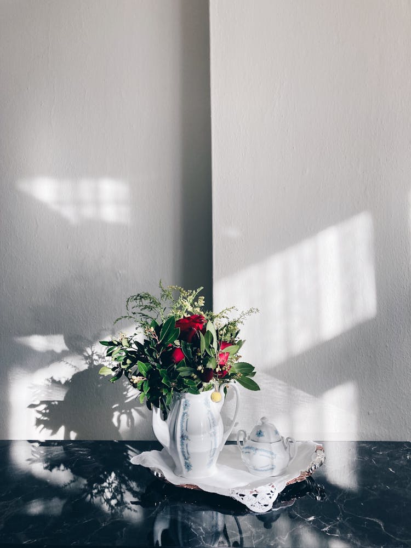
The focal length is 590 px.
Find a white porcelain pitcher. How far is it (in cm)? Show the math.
Position in the image: (195, 431)
Endpoints: (180, 475), (221, 384)
Span in the image = sqrt((221 - 180)^2 + (475 - 384)^2) = 100 px
Real span ≈ 22.3 cm
Depth = focal length * real span / span in the image = 590 * 22.3 / 100 = 131.6 cm
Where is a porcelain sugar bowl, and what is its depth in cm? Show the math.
Position in the image: (266, 449)
Endpoints: (238, 432), (288, 464)
Span in the image = sqrt((288 - 238)^2 + (464 - 432)^2) = 59 px
Real span ≈ 13.4 cm
Depth = focal length * real span / span in the image = 590 * 13.4 / 59 = 134.0 cm
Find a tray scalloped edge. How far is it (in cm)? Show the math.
Position in the image: (261, 492)
Endpoints: (156, 475), (322, 464)
Span in the image = sqrt((322 - 156)^2 + (475 - 464)^2) = 166 px
Real span ≈ 34.7 cm
Depth = focal length * real span / span in the image = 590 * 34.7 / 166 = 123.3 cm
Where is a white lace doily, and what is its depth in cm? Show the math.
Position in the image: (240, 474)
Endpoints: (131, 461), (317, 467)
Span in the image = sqrt((317 - 131)^2 + (467 - 461)^2) = 186 px
Real span ≈ 41.8 cm
Depth = focal length * real span / span in the image = 590 * 41.8 / 186 = 132.6 cm
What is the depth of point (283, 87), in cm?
165.7
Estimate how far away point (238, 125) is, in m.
1.66
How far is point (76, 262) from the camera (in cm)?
180.7
